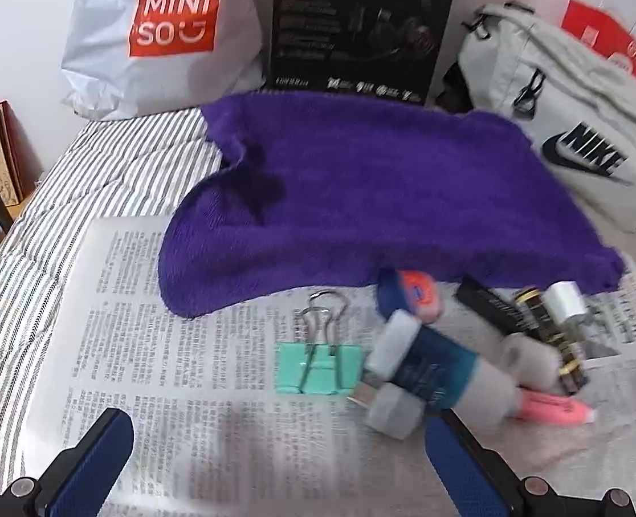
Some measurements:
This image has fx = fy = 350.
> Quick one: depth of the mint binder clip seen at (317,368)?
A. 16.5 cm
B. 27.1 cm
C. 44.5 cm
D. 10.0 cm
A
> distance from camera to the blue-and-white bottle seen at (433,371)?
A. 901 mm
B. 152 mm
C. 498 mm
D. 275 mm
B
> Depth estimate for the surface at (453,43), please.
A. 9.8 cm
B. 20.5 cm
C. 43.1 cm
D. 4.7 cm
C
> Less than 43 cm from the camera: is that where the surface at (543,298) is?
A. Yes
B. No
A
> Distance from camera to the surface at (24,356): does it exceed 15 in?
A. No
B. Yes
A
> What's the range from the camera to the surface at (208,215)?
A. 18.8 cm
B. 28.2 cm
A
